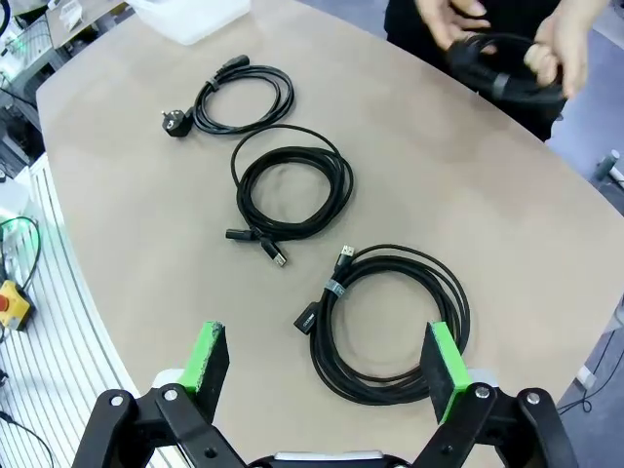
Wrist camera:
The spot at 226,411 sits 13 inches from the camera.
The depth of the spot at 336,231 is 15 inches.
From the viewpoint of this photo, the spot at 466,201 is 15 inches away.
